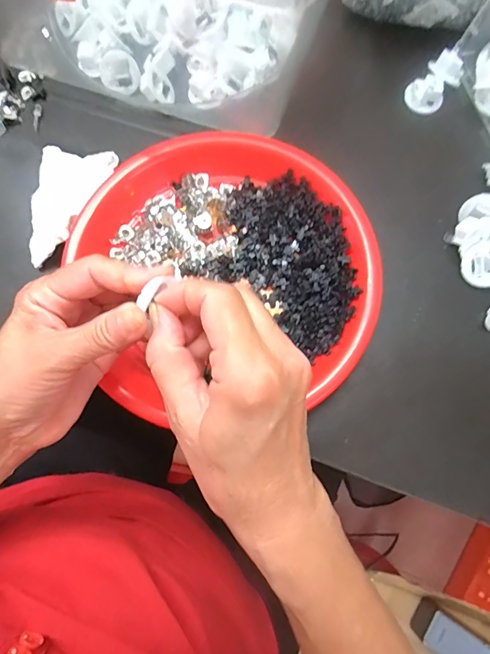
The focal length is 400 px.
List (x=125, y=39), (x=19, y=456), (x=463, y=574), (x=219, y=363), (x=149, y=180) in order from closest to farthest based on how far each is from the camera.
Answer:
1. (x=219, y=363)
2. (x=19, y=456)
3. (x=149, y=180)
4. (x=125, y=39)
5. (x=463, y=574)

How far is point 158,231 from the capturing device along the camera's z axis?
0.315m

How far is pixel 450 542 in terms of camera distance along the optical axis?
93.8cm

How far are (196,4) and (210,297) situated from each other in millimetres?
321

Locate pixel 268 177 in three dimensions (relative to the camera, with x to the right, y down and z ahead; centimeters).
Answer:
(2.0, -12.3, 33.1)

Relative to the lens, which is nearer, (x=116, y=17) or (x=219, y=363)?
(x=219, y=363)

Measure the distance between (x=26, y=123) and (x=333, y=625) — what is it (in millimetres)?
437

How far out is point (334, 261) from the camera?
305mm

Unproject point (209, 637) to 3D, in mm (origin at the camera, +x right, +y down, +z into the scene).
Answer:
(-26, 224, 280)

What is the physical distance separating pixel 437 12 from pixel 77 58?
0.317m

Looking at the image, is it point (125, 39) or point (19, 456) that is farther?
point (125, 39)

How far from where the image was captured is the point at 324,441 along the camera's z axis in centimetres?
29.0

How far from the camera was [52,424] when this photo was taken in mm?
221

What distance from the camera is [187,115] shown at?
0.353 meters

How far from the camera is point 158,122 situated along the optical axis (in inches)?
14.11

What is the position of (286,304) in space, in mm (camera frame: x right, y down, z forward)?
(32, -17, 304)

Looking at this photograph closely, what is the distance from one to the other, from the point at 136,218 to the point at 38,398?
0.176m

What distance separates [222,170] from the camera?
1.095 ft

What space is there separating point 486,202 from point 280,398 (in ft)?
0.849

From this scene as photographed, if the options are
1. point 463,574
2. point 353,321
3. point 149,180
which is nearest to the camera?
point 353,321

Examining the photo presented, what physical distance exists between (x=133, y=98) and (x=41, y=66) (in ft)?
0.290

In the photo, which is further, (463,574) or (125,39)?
(463,574)

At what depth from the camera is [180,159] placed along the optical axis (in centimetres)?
32.8
